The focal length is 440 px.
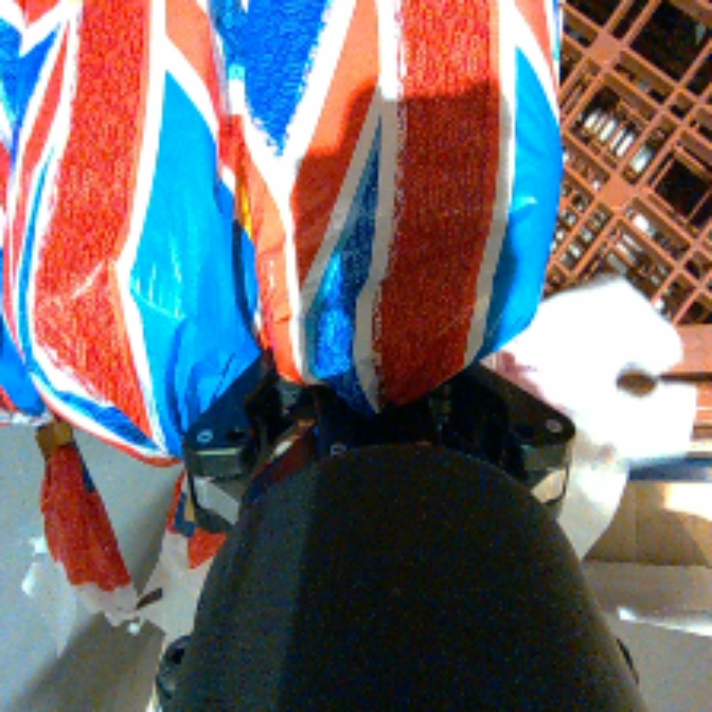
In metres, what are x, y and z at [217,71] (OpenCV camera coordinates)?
(-0.042, -0.067, 0.137)

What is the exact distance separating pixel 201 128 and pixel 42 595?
0.253 m

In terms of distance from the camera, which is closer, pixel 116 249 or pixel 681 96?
pixel 116 249

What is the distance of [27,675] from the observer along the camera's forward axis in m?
0.396

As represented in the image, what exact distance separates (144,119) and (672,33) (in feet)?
0.879

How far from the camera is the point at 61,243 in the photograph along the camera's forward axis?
0.121m

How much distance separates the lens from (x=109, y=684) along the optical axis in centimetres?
53.5

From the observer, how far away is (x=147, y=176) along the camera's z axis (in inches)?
4.81

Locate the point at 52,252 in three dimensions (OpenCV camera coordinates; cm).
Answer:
(-8.4, -2.1, 12.1)

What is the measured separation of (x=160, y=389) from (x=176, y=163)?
5.1 centimetres

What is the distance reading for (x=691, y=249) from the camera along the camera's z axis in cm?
19.3

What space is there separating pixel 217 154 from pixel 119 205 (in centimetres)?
3.1

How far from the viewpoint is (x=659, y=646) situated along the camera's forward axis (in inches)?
7.04

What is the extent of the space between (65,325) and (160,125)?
5.0cm

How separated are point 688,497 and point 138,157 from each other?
2.161 feet

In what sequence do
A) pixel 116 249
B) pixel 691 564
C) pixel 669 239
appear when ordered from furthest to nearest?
pixel 691 564
pixel 669 239
pixel 116 249

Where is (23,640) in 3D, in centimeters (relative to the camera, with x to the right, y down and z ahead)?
(-29.2, 19.3, 38.4)

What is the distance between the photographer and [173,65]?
12.7cm

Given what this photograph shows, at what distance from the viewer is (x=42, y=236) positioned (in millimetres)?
122

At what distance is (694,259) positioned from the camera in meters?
0.196

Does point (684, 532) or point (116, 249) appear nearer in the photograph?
point (116, 249)

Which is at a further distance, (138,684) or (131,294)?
(138,684)

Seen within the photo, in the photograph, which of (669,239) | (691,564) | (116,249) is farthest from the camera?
(691,564)
